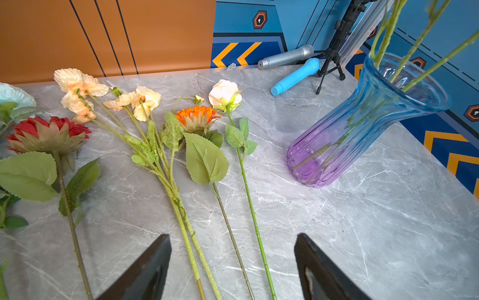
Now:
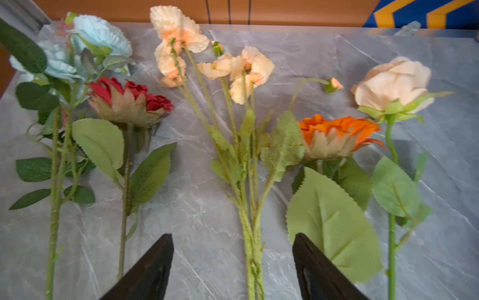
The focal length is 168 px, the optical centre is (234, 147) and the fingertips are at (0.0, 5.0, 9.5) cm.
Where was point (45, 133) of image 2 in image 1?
out of view
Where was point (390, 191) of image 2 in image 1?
[233, 138]
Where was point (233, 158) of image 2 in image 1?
[146, 148]
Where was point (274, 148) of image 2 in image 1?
[169, 134]
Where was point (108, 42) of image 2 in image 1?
[14, 99]
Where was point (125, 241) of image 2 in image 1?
[75, 227]
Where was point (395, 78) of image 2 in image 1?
[220, 89]
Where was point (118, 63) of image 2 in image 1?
[26, 113]
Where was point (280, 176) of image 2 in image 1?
[177, 147]
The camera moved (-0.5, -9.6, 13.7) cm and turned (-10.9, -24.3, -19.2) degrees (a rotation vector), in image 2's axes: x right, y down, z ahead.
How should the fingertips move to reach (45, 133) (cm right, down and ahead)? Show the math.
In image 1: out of view, so can't triangulate
Depth ~ 19.5 cm
Right of the camera ~ -22.1 cm
Down from the camera ~ -1.5 cm
Offset = (right, down, depth) - fingertips = (-22.1, -1.5, 19.5) - (0.0, 5.0, 9.5) = (-22.1, -6.5, 10.0) cm
Is that point where the fingertips would close? no
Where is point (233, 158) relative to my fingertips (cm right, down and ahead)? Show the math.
In image 1: (146, 148)
Lens distortion: small
With the camera's turn undone = (146, 148) rotated by (10.9, 24.3, 19.2) degrees = (231, 102)
Shift in y = 102 - 158 = -56 px
Pixels from centre = 102 - 147 = -45 px
Depth = (focal length * move down - pixels from centre * move ahead) / shift = (168 * (-9.6) - (-45) * 13.7) / (-56) = (-1612.8 - (-616.5)) / (-56) = -996.3 / (-56) = 17.8 cm
Right of the camera = (x - centre x) * depth / focal length = (233 - 234) * 17.8 / 168 = -0.1 cm
Down from the camera = (y - centre y) * depth / focal length = (158 - 147) * 17.8 / 168 = 1.2 cm
Offset = (right, down, depth) - fingertips = (-0.1, 1.2, 17.8) - (0.0, 5.0, 9.5) = (-0.1, -3.8, 8.3) cm
Is that point where the fingertips would close? no
